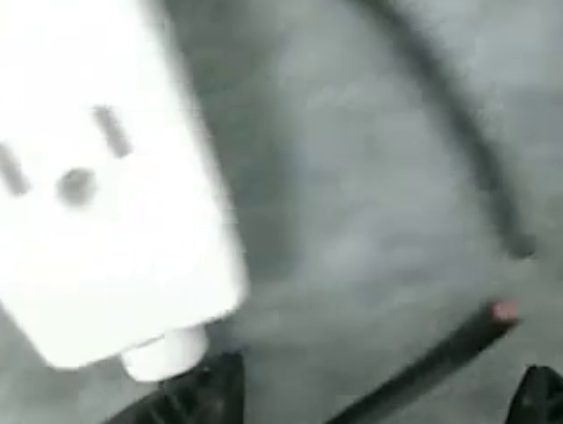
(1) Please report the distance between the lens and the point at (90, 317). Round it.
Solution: Looks like 0.10 meters.
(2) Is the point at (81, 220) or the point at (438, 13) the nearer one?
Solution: The point at (81, 220) is closer.
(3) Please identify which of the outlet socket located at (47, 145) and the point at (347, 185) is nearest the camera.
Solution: The outlet socket located at (47, 145), it seems.
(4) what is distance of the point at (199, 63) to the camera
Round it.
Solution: It's 0.11 meters away.
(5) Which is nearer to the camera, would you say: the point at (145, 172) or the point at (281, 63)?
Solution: That would be the point at (145, 172).
